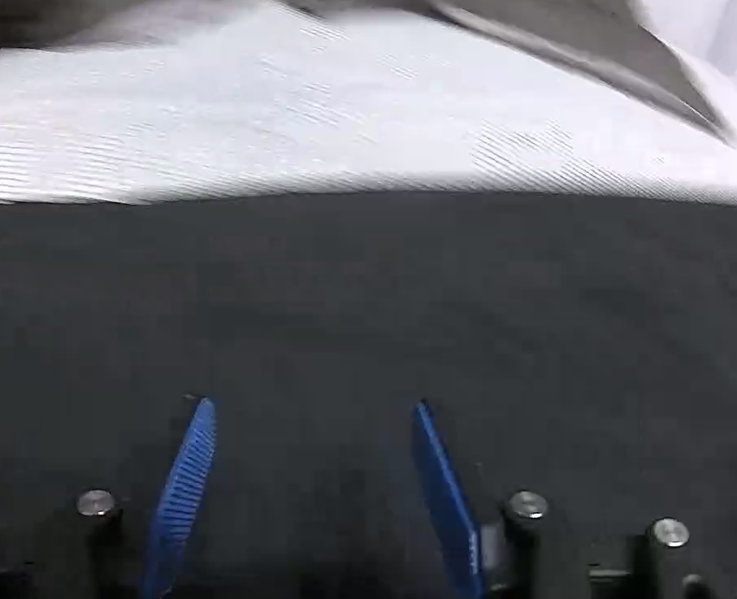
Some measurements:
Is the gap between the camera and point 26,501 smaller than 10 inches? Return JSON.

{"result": true}

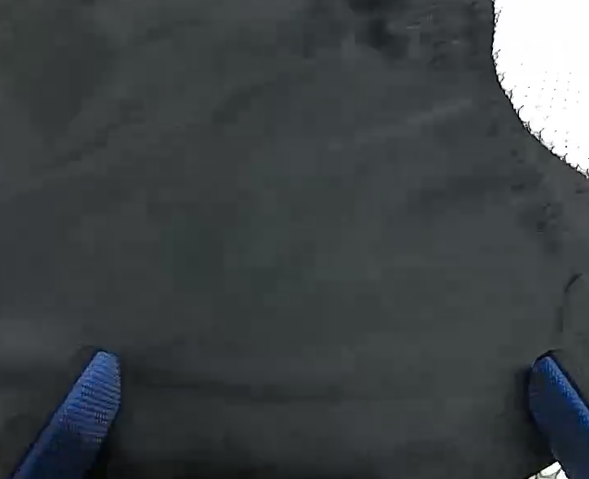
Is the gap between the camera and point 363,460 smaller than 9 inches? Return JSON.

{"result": true}

